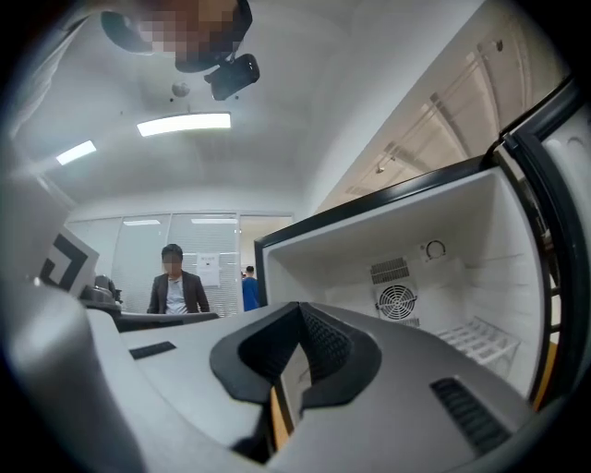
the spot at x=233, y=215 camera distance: 207 cm
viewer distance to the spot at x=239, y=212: 211 cm
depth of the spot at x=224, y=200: 209 cm
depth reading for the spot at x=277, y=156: 248 cm
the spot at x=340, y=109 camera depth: 130 cm
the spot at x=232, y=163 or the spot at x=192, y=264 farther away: the spot at x=232, y=163
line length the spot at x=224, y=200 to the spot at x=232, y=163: 82 cm
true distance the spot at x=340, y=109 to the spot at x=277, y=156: 149 cm
